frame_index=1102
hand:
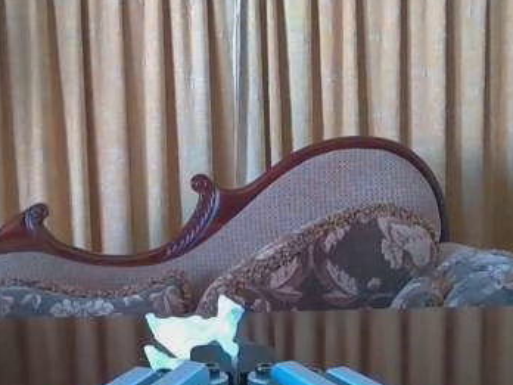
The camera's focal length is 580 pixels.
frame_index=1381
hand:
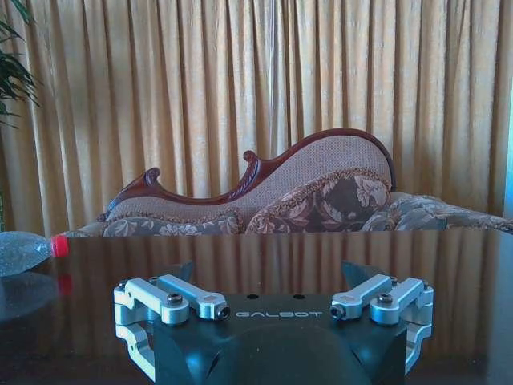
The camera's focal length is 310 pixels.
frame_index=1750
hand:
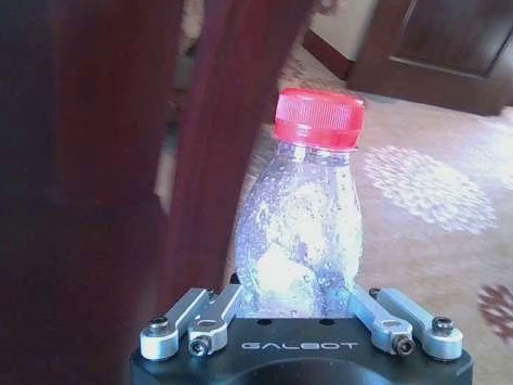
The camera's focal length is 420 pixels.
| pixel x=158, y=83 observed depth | 69 cm. |
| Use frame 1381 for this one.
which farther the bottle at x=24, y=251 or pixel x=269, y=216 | Pixel x=269, y=216. |
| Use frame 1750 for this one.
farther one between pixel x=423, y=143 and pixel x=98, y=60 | Pixel x=423, y=143. |
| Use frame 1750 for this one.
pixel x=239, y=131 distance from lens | 37 cm. |
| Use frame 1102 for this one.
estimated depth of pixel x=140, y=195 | 243 cm. |
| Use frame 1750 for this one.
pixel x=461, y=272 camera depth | 101 cm. |
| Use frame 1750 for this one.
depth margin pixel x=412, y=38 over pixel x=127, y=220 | 95 cm. |
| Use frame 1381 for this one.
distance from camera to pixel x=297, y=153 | 175 cm. |
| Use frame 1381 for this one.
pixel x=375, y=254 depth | 47 cm. |
